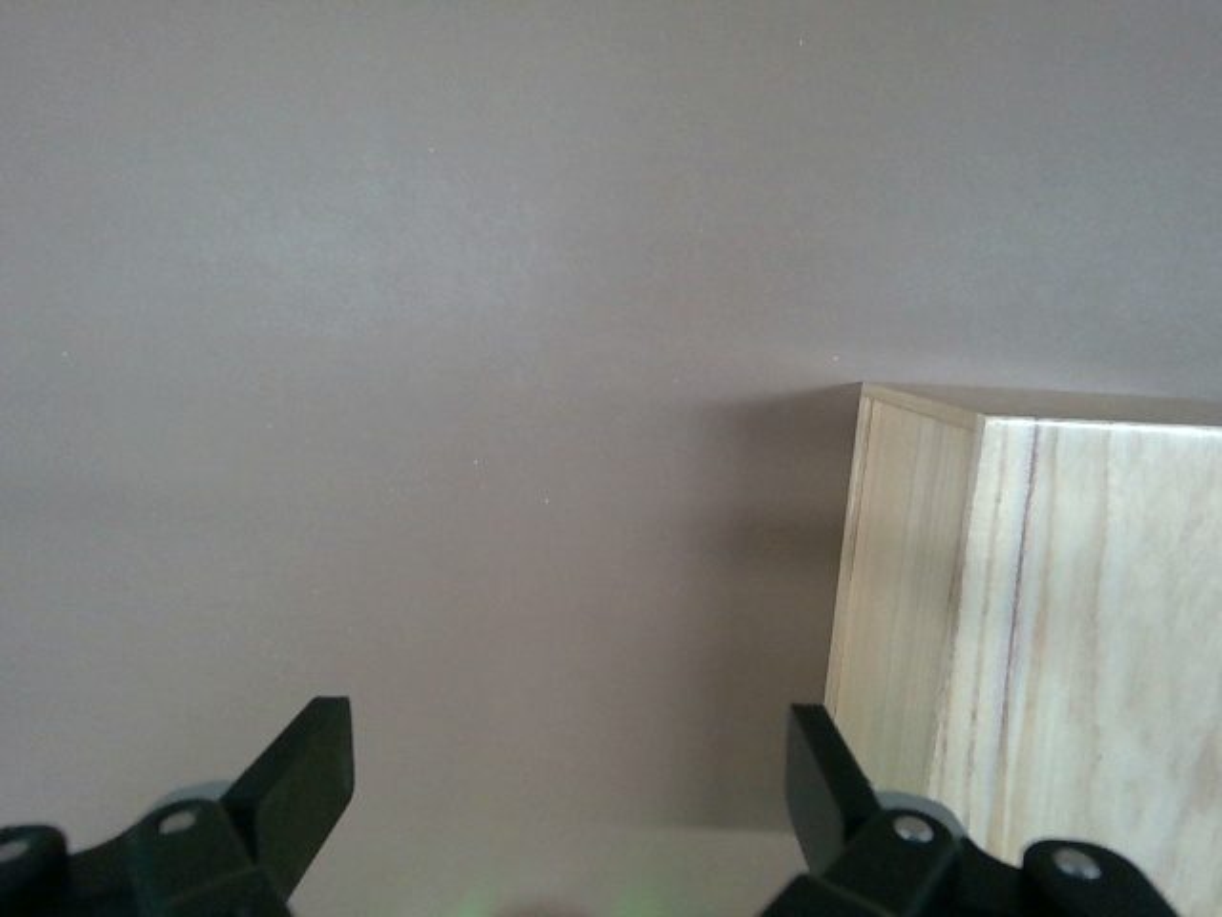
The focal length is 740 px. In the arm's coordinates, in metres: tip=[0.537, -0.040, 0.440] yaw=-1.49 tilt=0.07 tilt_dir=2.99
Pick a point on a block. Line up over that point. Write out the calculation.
Block: at (1024, 673)
Going straight down, the gripper lands at: (613, 458)
Offset right in the image ≈ 0.234 m
Offset up in the image ≈ -0.097 m
Image right, in the arm's axes = (cos(yaw), sin(yaw)) = (cos(-1.49), sin(-1.49)) = (0.081, -0.997)
Image up, in the arm's axes = (-sin(yaw), cos(yaw)) = (0.997, 0.081)
Move = offset right * image right + offset up * image up = 0.234 * (0.081, -0.997) + (-0.097) * (0.997, 0.081) = (-0.078, -0.241) m
Goal = tip + move = (0.537, -0.040) + (-0.078, -0.241) = (0.459, -0.281) m
Length of the move = sqrt((-0.078)^2 + (-0.241)^2) = 0.253 m
Lined up before the move (within 0.02 m)? 0.253 >= 0.02, so no
